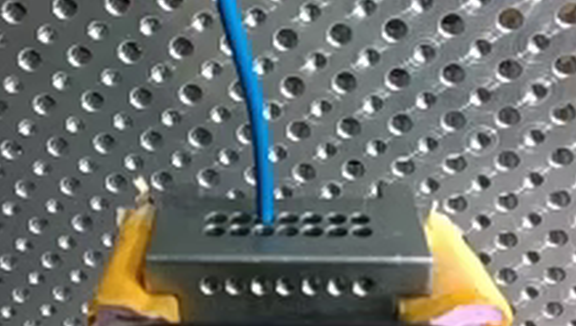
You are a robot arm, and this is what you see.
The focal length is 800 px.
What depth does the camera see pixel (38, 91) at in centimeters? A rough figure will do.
around 31 centimetres
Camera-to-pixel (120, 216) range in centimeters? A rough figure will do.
around 34 centimetres
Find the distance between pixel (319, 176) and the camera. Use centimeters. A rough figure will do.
around 33 centimetres
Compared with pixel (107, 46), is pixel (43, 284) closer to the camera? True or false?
false
